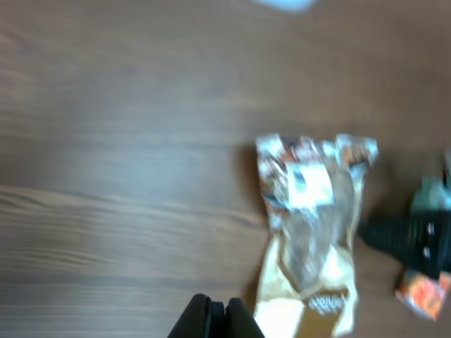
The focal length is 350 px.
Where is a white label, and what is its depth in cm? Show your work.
Pixel: (309, 184)
Endpoints: (308, 163), (312, 207)
Size in pixels = sqrt((312 - 308)^2 + (207 - 163)^2) = 44 px
True size: about 4.4 cm
Distance from the camera = focal length * true size / size in pixels = 350 * 4.4 / 44 = 35.0 cm
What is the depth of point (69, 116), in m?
0.30
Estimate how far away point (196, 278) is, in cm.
34.1
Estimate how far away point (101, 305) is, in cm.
30.8
